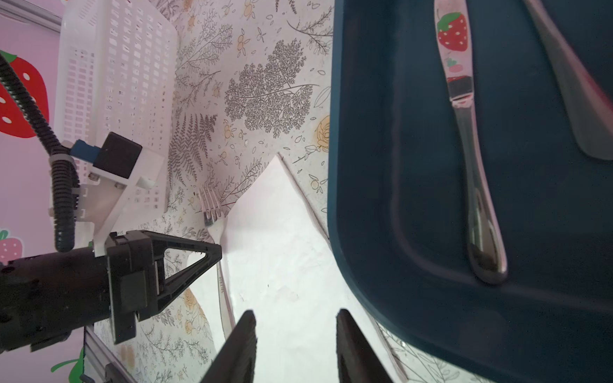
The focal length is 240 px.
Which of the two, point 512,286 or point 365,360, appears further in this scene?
point 512,286

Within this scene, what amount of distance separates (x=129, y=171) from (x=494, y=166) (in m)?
0.255

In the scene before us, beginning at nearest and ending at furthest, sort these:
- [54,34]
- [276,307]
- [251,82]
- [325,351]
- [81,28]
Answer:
[325,351]
[276,307]
[251,82]
[81,28]
[54,34]

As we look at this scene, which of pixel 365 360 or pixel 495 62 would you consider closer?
pixel 365 360

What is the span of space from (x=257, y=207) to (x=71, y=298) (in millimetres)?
152

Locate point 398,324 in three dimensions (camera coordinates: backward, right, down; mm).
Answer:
(-100, 38, 52)

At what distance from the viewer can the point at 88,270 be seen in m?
0.167

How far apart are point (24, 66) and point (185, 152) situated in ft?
1.905

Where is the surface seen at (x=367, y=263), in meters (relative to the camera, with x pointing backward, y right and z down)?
(-0.127, 0.032, 0.036)

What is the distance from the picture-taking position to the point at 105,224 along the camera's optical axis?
0.584ft

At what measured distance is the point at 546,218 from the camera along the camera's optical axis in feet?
0.401

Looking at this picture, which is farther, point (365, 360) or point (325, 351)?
point (325, 351)

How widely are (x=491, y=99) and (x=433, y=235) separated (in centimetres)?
7.9

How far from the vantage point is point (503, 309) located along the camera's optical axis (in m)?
0.123

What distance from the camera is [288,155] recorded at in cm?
22.4

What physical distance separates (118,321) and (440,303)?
0.673ft

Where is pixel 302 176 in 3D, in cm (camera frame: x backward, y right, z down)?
(-21.4, -0.5, -1.3)

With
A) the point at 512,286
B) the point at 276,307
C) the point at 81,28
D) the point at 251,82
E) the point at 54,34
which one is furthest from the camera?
the point at 54,34

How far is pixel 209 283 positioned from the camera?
285 mm

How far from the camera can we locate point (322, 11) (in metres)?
0.206

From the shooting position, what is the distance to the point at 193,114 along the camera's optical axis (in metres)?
0.325

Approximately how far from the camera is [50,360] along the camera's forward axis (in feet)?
1.834

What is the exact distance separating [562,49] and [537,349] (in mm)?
130
